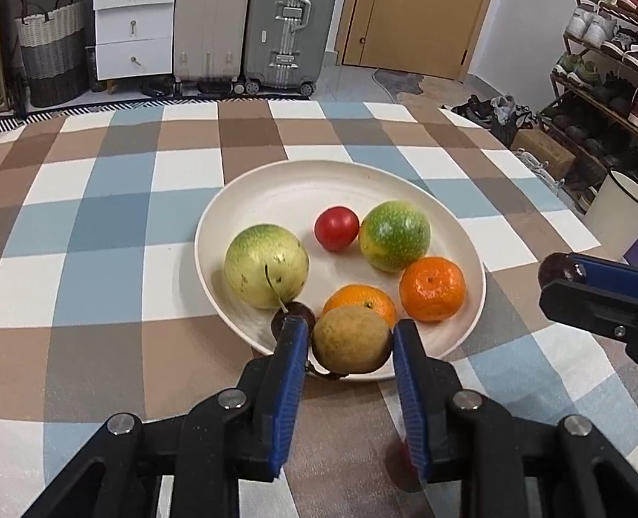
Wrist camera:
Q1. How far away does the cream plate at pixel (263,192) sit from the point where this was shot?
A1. 0.349 m

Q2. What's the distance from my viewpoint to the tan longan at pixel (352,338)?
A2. 0.128 m

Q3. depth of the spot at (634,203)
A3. 1.059 m

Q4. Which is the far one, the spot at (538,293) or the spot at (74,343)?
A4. the spot at (538,293)

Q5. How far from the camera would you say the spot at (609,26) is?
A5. 1.138 m

